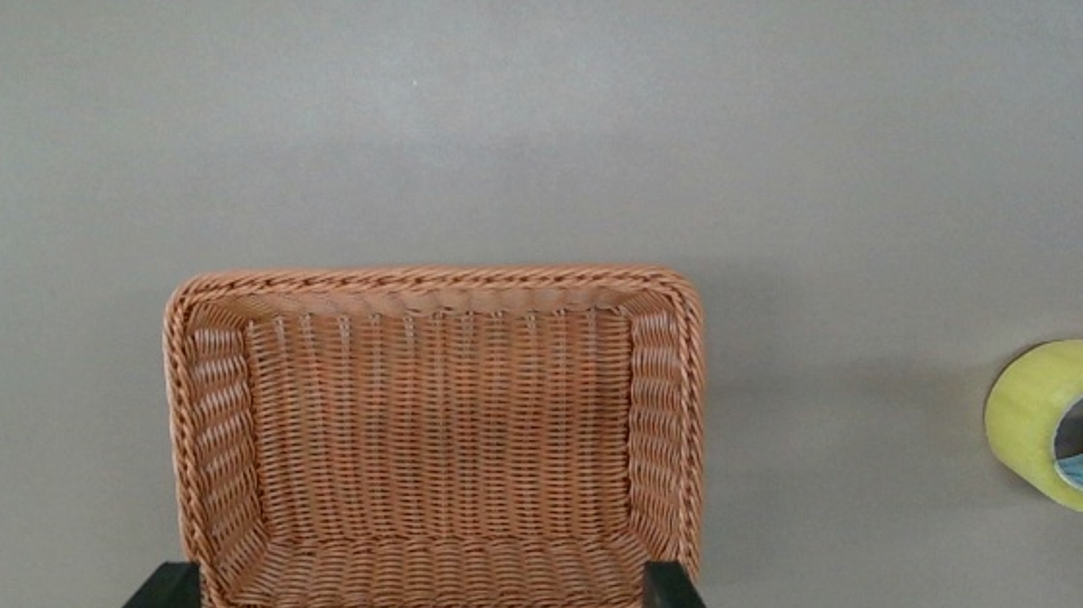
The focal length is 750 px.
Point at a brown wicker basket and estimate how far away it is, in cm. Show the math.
Position in the image: (427, 288)
Opposite edges: (171, 450), (702, 443)
Size in pixels = √((702 - 171)² + (450 - 443)²) = 531 px
Actual size ≈ 34.3 cm
Distance from the camera = focal length × actual size / size in pixels = 750 × 34.3 / 531 = 48.4 cm
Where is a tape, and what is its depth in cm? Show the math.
Position in the image: (1045, 419)
Opposite edges: (1032, 348), (1032, 487)
Size in pixels = 487 - 348 = 139 px
Actual size ≈ 9.5 cm
Distance from the camera = focal length × actual size / size in pixels = 750 × 9.5 / 139 = 51.3 cm
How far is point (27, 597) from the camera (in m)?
0.570
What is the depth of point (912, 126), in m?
0.512
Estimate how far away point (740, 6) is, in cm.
50.1
